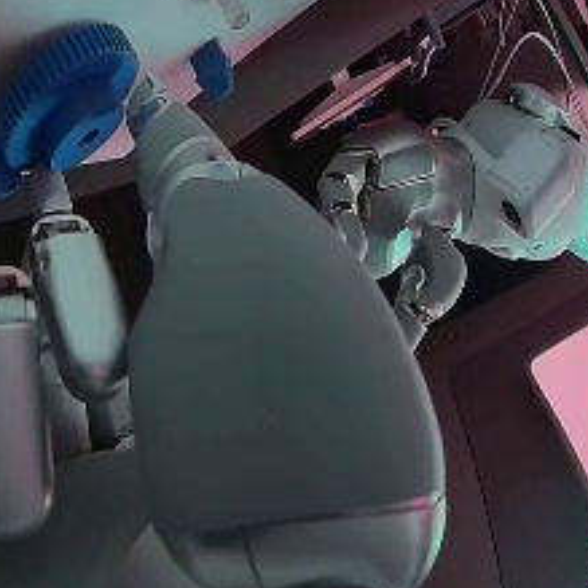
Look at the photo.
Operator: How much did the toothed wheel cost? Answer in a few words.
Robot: Can't tell from the photo.
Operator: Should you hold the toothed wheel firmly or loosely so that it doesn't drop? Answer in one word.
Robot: Firmly
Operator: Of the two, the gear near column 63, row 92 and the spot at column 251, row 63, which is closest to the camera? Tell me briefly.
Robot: The gear near column 63, row 92, I think.
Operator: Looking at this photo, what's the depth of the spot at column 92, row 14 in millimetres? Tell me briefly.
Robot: The camera is 89 millimetres from the spot at column 92, row 14.
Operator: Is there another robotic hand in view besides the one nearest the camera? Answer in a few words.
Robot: Yes, there is another one.
